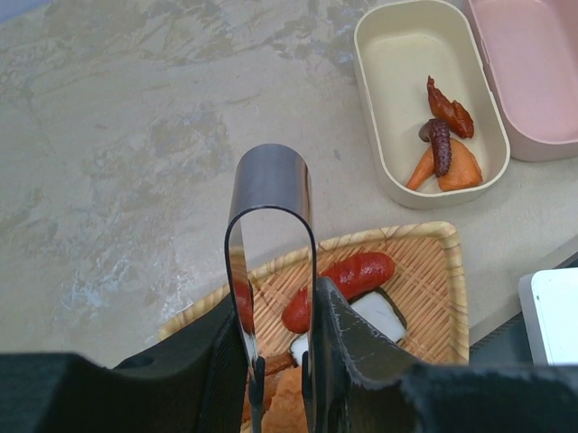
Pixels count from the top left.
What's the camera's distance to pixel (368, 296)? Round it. 28 cm.
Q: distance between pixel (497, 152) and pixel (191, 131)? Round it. 28 cm.
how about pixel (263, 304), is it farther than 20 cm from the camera Yes.
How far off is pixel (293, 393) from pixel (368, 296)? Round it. 9 cm.
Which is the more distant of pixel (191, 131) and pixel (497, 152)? Pixel (191, 131).
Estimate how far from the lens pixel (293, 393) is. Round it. 26 cm.
